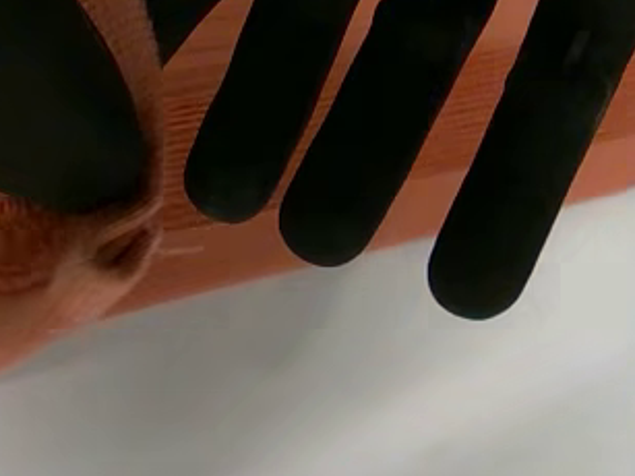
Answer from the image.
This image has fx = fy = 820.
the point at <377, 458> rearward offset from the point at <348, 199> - 7 cm
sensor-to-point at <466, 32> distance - 13 cm
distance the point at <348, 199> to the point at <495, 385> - 11 cm
